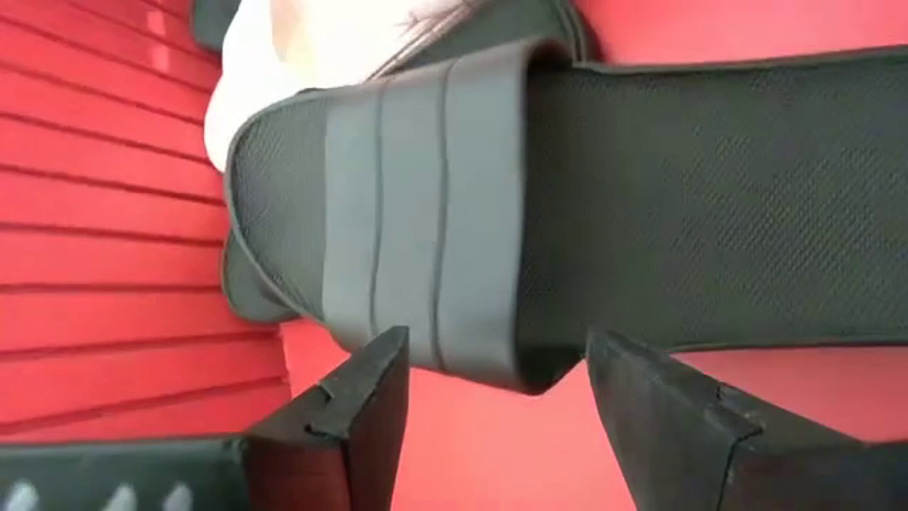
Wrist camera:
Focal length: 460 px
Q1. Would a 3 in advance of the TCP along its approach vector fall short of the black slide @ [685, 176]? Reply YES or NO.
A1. NO

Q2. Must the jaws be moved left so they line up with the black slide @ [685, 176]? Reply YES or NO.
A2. NO

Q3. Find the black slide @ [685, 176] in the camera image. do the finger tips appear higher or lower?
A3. lower

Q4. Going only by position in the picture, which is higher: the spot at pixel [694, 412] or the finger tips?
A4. the finger tips

